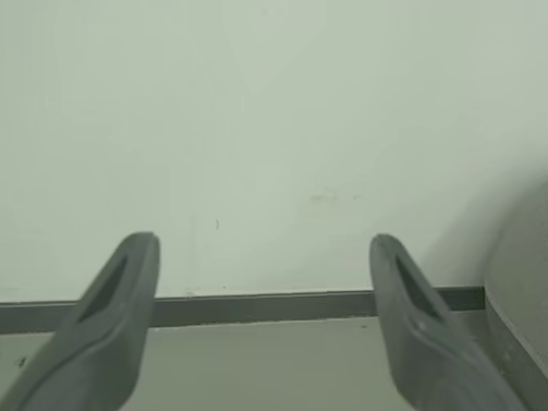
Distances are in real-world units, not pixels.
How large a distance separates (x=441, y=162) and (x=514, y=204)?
5.89 inches

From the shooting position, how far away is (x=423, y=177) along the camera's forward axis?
66.8 cm

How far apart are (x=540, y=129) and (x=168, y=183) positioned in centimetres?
46.3

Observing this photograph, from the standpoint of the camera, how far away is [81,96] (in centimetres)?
51.7

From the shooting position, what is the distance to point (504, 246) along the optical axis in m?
0.678

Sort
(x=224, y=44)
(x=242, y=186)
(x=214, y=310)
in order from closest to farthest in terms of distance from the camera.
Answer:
(x=224, y=44) < (x=242, y=186) < (x=214, y=310)

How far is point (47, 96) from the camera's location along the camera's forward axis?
510 millimetres

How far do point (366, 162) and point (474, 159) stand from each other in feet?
0.472

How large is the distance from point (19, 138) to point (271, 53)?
0.885ft

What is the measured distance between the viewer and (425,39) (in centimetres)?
56.4

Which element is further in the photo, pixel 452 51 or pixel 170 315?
pixel 170 315

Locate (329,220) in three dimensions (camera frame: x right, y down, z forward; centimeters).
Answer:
(7.2, 2.0, 67.7)

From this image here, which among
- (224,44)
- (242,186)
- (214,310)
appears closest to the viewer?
(224,44)

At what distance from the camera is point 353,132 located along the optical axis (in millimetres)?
609

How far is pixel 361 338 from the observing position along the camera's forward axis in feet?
2.486

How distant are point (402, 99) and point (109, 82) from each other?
31.7 cm

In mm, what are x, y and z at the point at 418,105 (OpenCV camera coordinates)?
(166, -114, 607)

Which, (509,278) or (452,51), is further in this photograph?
(509,278)

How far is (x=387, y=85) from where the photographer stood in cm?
58.4

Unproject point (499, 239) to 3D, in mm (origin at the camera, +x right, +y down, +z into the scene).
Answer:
(299, 45, 698)

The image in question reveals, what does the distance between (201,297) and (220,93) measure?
0.943ft

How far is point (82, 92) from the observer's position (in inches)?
20.27

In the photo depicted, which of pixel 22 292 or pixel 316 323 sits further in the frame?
pixel 316 323
